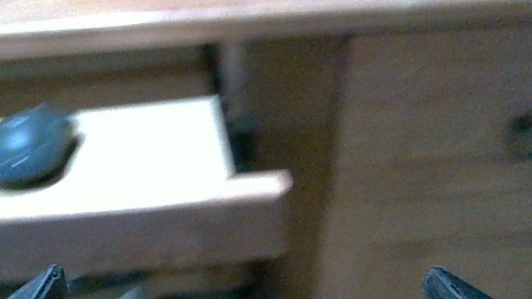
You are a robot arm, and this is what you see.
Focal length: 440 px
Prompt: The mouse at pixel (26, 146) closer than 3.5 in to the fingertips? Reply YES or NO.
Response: NO

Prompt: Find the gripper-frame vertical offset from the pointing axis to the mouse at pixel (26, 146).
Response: down by 2.0 in

